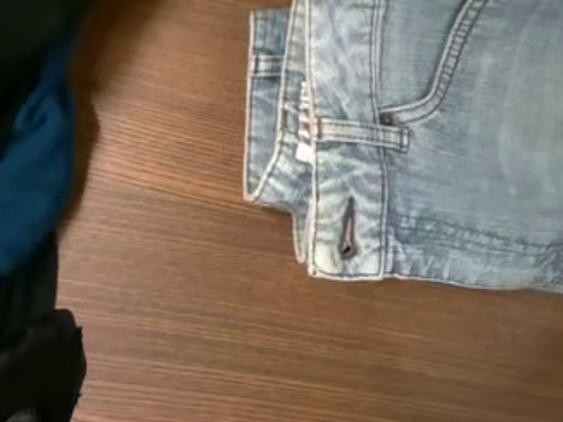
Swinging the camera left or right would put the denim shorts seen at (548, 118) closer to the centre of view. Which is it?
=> right
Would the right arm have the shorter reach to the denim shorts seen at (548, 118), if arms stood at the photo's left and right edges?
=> yes
